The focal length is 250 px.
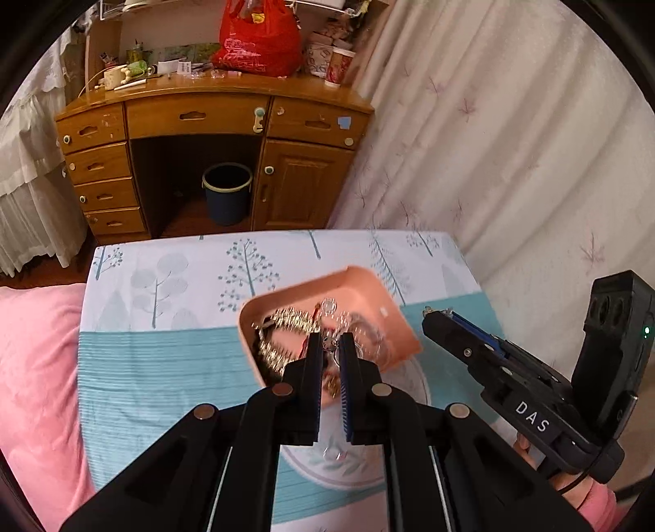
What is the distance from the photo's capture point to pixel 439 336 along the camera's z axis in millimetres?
147

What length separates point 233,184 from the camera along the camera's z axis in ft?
3.742

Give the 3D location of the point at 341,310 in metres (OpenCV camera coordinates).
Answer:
(0.020, 0.042, 0.319)

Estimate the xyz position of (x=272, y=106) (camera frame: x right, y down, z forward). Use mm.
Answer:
(-165, -531, 640)

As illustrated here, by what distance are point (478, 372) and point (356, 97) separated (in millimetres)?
969

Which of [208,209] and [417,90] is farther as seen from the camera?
[208,209]

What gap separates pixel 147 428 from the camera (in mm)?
175

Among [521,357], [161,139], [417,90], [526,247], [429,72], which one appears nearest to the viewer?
[521,357]

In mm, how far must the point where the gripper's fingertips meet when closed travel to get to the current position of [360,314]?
197

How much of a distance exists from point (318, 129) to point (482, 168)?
0.546 m

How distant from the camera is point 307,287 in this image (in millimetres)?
289

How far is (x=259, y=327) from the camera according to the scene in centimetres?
25.8

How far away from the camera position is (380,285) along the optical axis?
0.303 meters

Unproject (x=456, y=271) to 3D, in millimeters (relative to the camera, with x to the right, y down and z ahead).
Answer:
(253, -13, 443)

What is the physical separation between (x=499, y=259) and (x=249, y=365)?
0.484 m

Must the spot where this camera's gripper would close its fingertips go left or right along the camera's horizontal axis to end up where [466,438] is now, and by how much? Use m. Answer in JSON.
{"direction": "right", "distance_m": 0.039}

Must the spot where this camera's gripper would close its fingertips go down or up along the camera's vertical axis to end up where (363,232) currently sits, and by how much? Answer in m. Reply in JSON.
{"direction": "up", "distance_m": 0.111}

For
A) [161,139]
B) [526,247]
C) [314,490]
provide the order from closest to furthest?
[314,490], [526,247], [161,139]

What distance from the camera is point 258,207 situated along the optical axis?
992mm

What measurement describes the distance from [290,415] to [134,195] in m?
1.071

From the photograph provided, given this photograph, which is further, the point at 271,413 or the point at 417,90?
the point at 417,90

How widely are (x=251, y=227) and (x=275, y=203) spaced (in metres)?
0.180

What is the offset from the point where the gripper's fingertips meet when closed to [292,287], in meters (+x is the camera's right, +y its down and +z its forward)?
(-0.036, -0.024, 0.141)

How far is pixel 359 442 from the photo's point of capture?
66mm

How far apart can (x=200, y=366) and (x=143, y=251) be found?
0.597ft

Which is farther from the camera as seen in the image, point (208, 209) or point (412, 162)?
point (208, 209)

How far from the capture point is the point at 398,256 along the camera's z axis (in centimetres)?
41.1
